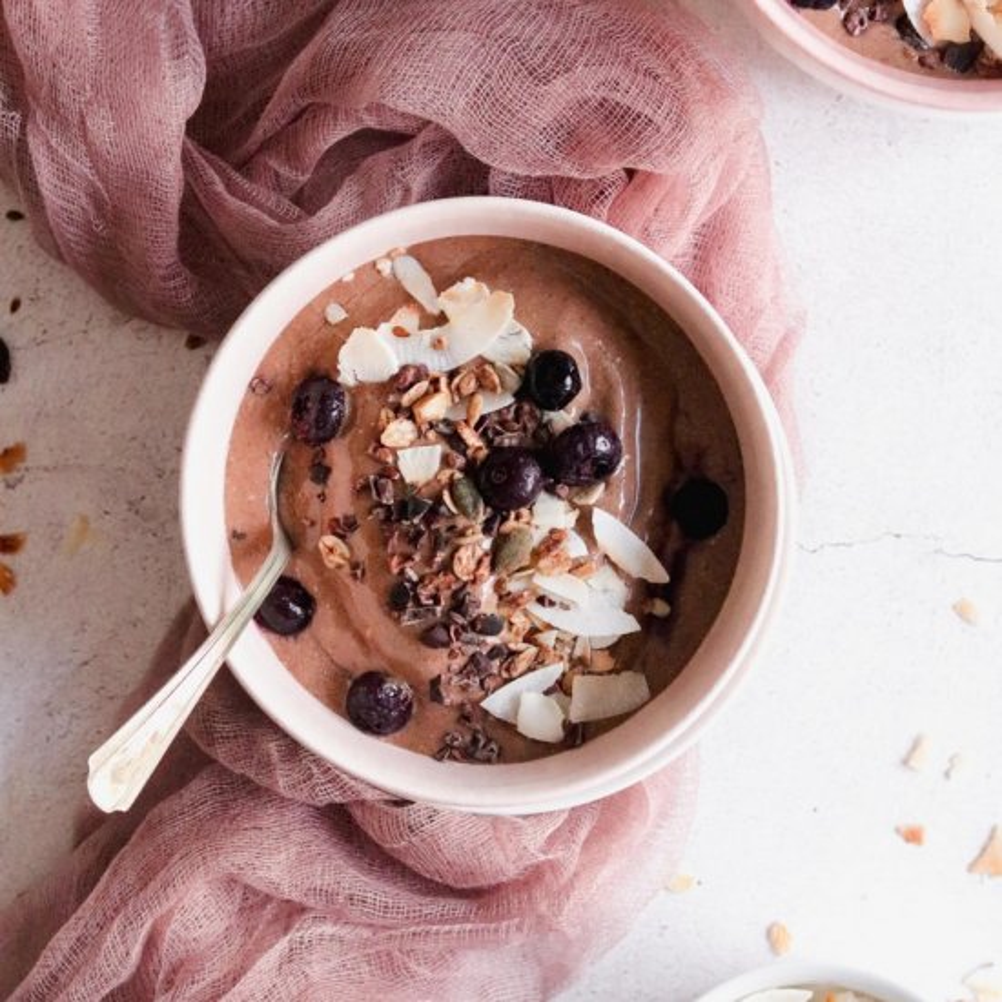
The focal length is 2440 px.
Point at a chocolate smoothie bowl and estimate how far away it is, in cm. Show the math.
Position in the image: (489, 505)
Edge pixels: (374, 221), (609, 789)
Apparent size = √((609 - 374)² + (789 - 221)²) = 615 px
Actual size ≈ 13.5 cm
Distance = focal length · actual size / apparent size = 2440 · 13.5 / 615 = 53.6 cm
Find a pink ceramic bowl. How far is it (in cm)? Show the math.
Position in the image: (640, 729)
Edge pixels: (274, 281), (695, 735)
Apparent size = √((695 - 274)² + (735 - 281)²) = 619 px
Actual size ≈ 13.5 cm
Distance = focal length · actual size / apparent size = 2440 · 13.5 / 619 = 53.2 cm
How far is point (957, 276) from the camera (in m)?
0.615
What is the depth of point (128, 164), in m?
0.572
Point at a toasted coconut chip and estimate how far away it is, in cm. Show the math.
Position in the image: (587, 620)
Edge pixels: (529, 611), (638, 623)
Apparent size = √((638 - 529)² + (623 - 611)²) = 110 px
Actual size ≈ 2.4 cm
Distance = focal length · actual size / apparent size = 2440 · 2.4 / 110 = 53.2 cm
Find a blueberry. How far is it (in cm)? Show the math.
Position in the image: (585, 454)
Edge pixels: (551, 469), (618, 439)
Apparent size = √((618 - 551)² + (469 - 439)²) = 73 px
Actual size ≈ 1.6 cm
Distance = focal length · actual size / apparent size = 2440 · 1.6 / 73 = 53.5 cm
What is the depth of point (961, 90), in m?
0.594
